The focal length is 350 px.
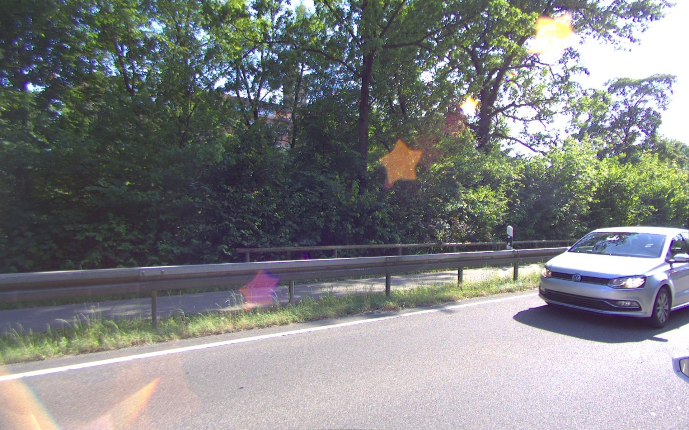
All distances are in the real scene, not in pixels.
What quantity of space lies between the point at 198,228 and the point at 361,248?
15.9 ft

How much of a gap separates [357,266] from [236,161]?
3.82 m

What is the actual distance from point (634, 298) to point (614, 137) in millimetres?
33685

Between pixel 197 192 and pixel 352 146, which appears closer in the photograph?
pixel 197 192

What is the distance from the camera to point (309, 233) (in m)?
9.78

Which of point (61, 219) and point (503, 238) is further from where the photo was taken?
point (503, 238)

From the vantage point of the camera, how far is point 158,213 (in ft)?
25.4

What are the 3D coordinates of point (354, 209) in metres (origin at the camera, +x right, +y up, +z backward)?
(0.22, 0.25, -10.83)

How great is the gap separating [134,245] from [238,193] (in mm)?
2417

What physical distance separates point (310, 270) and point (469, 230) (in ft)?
27.5

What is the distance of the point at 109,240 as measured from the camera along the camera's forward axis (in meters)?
7.33

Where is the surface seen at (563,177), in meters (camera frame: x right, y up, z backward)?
(9.73, 1.75, -15.90)

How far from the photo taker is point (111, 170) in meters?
7.79

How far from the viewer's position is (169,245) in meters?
7.71

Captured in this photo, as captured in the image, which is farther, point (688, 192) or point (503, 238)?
point (688, 192)

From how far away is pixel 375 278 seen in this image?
8.88 m

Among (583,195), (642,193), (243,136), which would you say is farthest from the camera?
(642,193)

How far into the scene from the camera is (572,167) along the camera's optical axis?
15137 millimetres

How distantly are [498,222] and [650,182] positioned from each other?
1337cm

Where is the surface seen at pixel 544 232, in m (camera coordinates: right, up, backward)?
(8.48, -0.60, -15.20)

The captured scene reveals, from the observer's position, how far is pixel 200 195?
8.30 metres

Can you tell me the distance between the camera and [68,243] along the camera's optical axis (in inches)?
271

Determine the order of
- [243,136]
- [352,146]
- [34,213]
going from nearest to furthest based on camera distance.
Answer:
[34,213] < [243,136] < [352,146]
